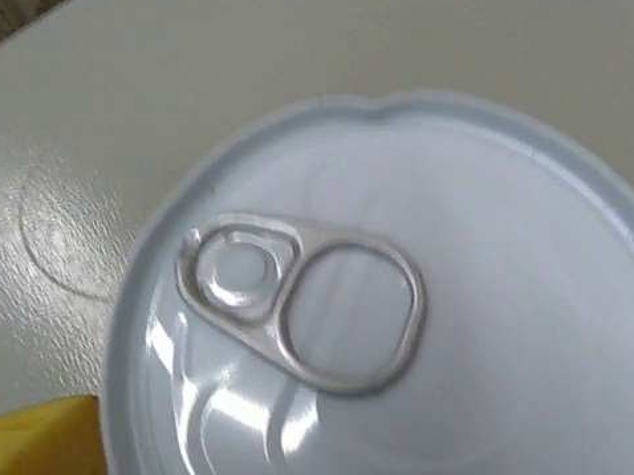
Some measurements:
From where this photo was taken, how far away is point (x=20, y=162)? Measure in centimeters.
It's about 14.6 centimeters away.
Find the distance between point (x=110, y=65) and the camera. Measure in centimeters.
Point (x=110, y=65) sits about 16.0 centimeters away.
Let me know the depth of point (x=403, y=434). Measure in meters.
The camera is 0.089 meters from point (x=403, y=434).
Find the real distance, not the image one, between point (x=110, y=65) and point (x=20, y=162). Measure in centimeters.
The distance is about 3.9 centimeters.
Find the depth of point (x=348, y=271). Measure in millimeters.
Maybe 103 millimeters.
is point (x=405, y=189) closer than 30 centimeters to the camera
Yep.
